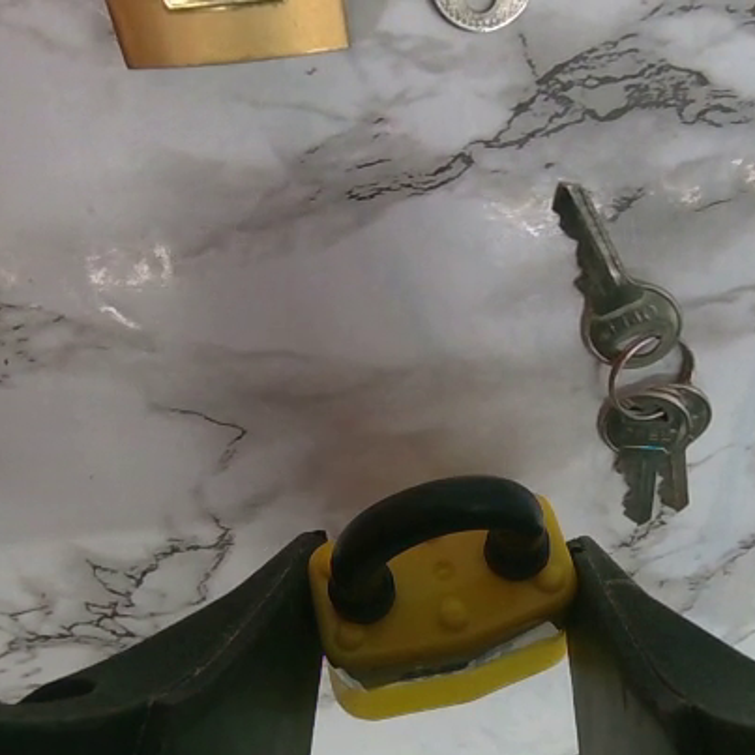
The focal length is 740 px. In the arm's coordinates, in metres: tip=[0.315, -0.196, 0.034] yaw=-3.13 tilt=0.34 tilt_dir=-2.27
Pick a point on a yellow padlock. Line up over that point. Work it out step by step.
Yellow padlock: pixel (461, 619)
Going straight down, the gripper lands at: (449, 551)
Gap right in the picture ≈ -0.003 m
Gap up in the picture ≈ 0.009 m, after correcting for the viewing angle (in raw pixels, the point is below the landing spot)
Picture right, in the arm's axes = (cos(yaw), sin(yaw)) = (cos(-3.13), sin(-3.13)) = (-1.000, -0.012)
Picture up, in the arm's axes = (-sin(yaw), cos(yaw)) = (0.012, -1.000)
Move = gap right × picture right + gap up × picture up = -0.003 × (-1.000, -0.012) + 0.009 × (0.012, -1.000) = (0.003, -0.009) m
Goal = tip + move = (0.315, -0.196) + (0.003, -0.009) = (0.318, -0.205) m
Length of the move = √(0.003² + (-0.009)²) = 0.009 m
Lined up before the move (within 0.02 m)? 0.009 < 0.02, so yes
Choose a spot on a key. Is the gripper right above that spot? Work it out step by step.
Key: pixel (649, 448)
Going straight down, the gripper lands at: (449, 551)
Gap right in the picture ≈ 0.050 m
Gap up in the picture ≈ 0.006 m
Picture right, in the arm's axes = (cos(yaw), sin(yaw)) = (cos(-3.13), sin(-3.13)) = (-1.000, -0.012)
Picture up, in the arm's axes = (-sin(yaw), cos(yaw)) = (0.012, -1.000)
Move = gap right × picture right + gap up × picture up = 0.050 × (-1.000, -0.012) + 0.006 × (0.012, -1.000) = (-0.050, -0.007) m
Goal = tip + move = (0.315, -0.196) + (-0.050, -0.007) = (0.265, -0.203) m
Length of the move = √((-0.050)² + (-0.007)²) = 0.050 m
Lined up (within 0.02 m)? 0.050 ≥ 0.02, so no
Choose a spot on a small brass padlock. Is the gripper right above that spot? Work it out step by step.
Small brass padlock: pixel (162, 32)
Going straight down, the gripper lands at: (449, 551)
Gap right in the picture ≈ -0.033 m
Gap up in the picture ≈ 0.093 m
Picture right, in the arm's axes = (cos(yaw), sin(yaw)) = (cos(-3.13), sin(-3.13)) = (-1.000, -0.012)
Picture up, in the arm's axes = (-sin(yaw), cos(yaw)) = (0.012, -1.000)
Move = gap right × picture right + gap up × picture up = -0.033 × (-1.000, -0.012) + 0.093 × (0.012, -1.000) = (0.034, -0.093) m
Goal = tip + move = (0.315, -0.196) + (0.034, -0.093) = (0.349, -0.289) m
Length of the move = √(0.034² + (-0.093)²) = 0.099 m
Lined up (within 0.02 m)? 0.099 ≥ 0.02, so no
